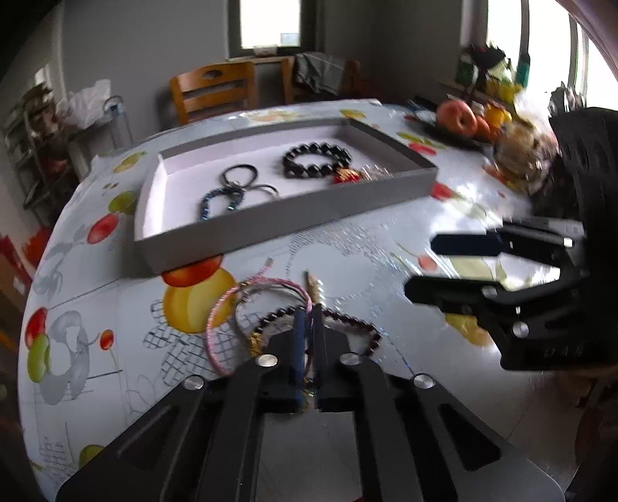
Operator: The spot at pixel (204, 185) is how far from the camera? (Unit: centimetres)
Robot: 24.4
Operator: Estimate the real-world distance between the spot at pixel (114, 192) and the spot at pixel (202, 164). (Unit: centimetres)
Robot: 15.1
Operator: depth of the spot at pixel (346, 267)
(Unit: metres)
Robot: 0.171
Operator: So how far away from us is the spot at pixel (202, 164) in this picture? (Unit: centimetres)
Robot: 28.0
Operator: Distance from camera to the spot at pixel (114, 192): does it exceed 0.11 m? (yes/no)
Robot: yes
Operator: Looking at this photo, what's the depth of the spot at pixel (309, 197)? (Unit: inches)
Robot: 6.7
